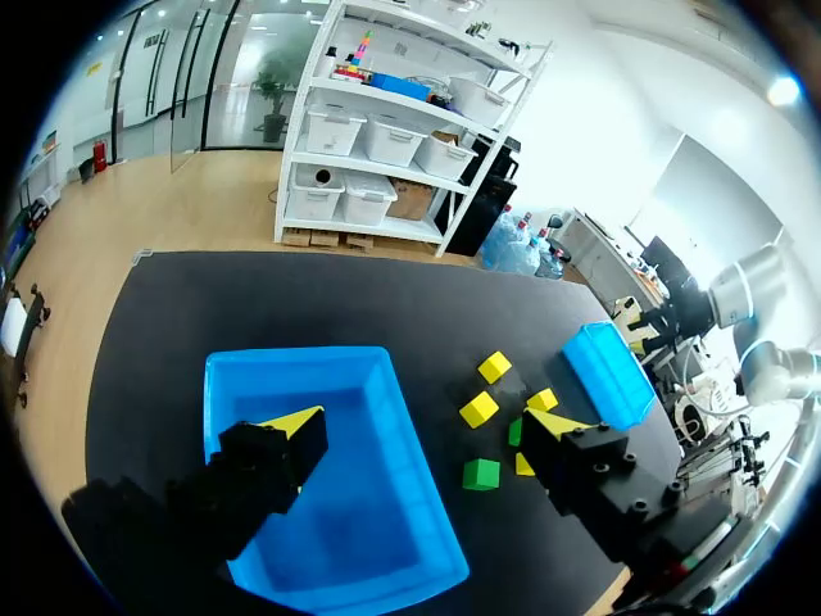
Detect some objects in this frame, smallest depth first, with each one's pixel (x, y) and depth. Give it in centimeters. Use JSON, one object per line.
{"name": "green cube", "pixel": [481, 475], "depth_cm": 24.3}
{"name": "yellow cube", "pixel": [522, 467], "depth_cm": 28.2}
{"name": "yellow cube", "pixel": [481, 407], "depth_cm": 30.4}
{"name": "green cube", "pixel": [515, 431], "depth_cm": 31.5}
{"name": "yellow cube", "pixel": [545, 401], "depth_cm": 34.7}
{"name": "yellow cube", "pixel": [497, 365], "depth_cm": 36.1}
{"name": "small blue bin", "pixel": [620, 390], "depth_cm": 37.4}
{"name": "small blue bin", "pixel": [386, 82], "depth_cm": 90.0}
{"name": "white plastic storage bin", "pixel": [332, 128], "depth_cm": 103.1}
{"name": "white plastic storage bin", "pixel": [480, 104], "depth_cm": 111.3}
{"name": "white metal shelf", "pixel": [450, 117], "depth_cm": 112.5}
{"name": "white plastic storage bin", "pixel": [389, 139], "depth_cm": 117.3}
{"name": "white metal shelf", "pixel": [358, 161], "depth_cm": 118.6}
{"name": "white plastic storage bin", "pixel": [308, 199], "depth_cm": 128.3}
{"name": "white plastic storage bin", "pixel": [436, 157], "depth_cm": 134.1}
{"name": "white plastic storage bin", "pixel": [367, 198], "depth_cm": 139.1}
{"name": "white metal shelf", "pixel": [425, 230], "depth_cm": 180.9}

